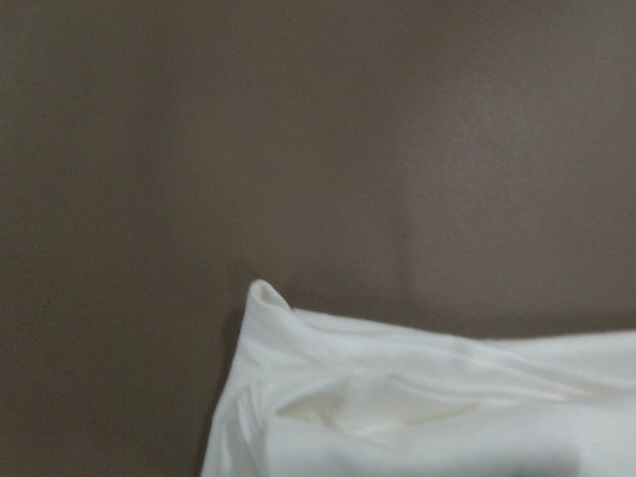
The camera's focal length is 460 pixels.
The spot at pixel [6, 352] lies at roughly 16.6 centimeters from the camera.
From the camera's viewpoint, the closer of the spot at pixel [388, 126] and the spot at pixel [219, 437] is the spot at pixel [219, 437].
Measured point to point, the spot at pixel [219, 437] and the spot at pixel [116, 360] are 4.8 centimeters apart.
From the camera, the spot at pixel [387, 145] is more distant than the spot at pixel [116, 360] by 2.7 centimeters.
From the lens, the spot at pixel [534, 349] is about 17.3 centimeters away.
